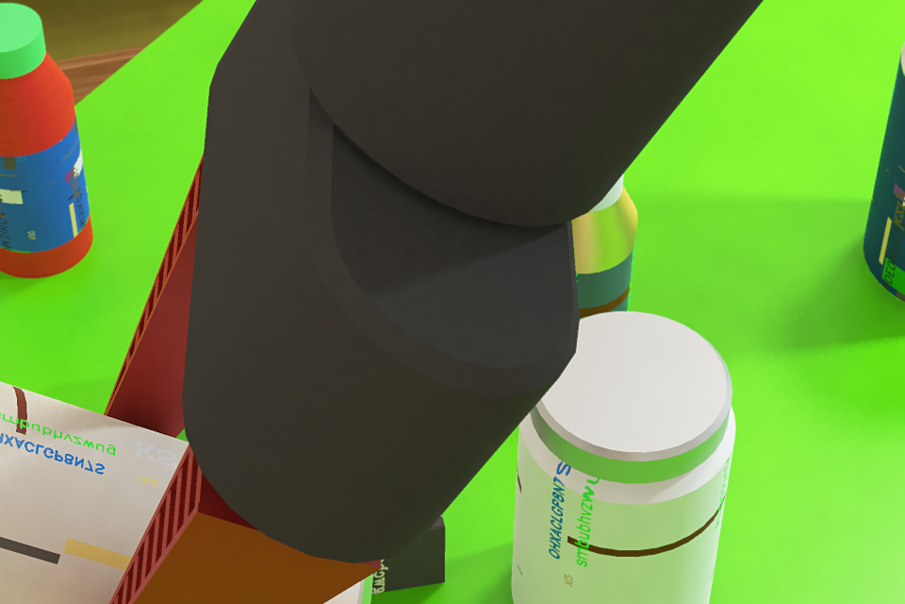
The point at (381,533) lies at a distance from the jar at (625,469) of about 30cm.
Relative to the camera, the point at (381,533) sits at a depth of 40cm.
Given the jar at (625,469) and the point at (279,218), the farther one from the lens is the jar at (625,469).
